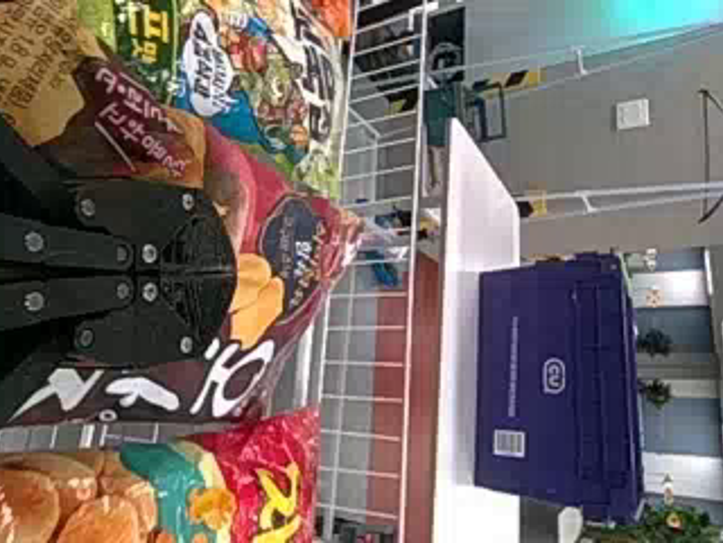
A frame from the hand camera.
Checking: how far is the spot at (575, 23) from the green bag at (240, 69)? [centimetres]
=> 224.7 cm
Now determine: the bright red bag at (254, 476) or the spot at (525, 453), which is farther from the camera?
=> the spot at (525, 453)
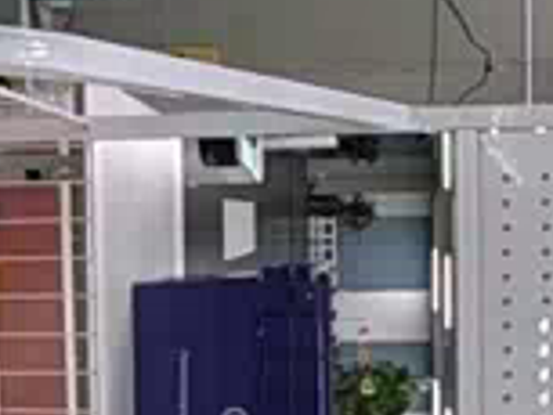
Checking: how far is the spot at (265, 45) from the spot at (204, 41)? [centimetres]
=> 17.7 cm
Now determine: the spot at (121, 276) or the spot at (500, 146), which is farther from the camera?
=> the spot at (121, 276)
